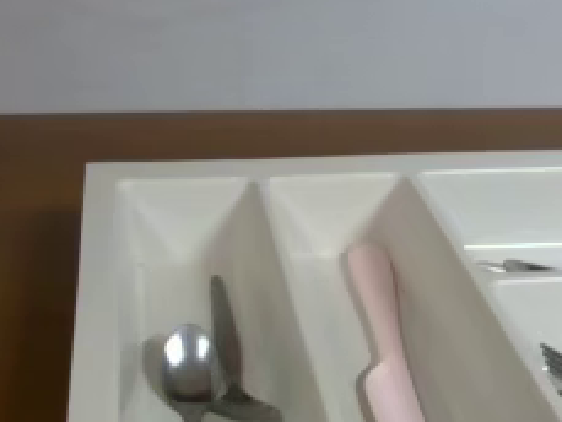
The additional distance from the camera to pixel <47, 118>, beyond pixel <391, 369>, is 230 mm.
When pixel <413, 217> and pixel <334, 99> are compared by camera distance, the farther is pixel <334, 99>.
